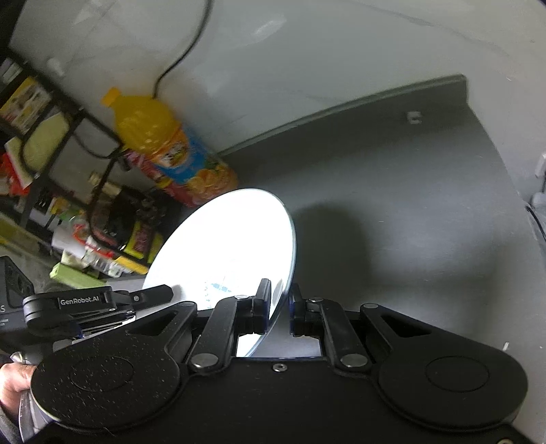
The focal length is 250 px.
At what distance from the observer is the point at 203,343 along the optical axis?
0.207 feet

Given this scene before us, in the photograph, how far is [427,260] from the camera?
0.771 feet

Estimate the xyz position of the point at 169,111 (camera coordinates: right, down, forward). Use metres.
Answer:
(-0.163, -0.170, 0.324)

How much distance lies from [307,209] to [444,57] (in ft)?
0.99

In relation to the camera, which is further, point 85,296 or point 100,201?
point 100,201

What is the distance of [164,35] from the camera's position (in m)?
0.24

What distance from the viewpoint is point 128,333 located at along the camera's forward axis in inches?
2.37

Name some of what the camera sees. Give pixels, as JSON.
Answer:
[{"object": "black cable", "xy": [186, 52]}]

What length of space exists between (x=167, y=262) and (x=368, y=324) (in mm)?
192

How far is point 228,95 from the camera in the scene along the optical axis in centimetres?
33.7

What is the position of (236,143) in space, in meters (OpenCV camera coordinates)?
(-0.075, -0.143, 0.425)

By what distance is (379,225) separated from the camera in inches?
11.12

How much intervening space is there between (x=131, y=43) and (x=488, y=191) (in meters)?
0.50

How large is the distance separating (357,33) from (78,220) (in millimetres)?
499

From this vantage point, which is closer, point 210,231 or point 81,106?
point 210,231

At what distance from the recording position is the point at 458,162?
0.26 metres

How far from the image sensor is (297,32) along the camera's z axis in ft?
0.80

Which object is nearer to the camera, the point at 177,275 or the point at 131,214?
the point at 177,275
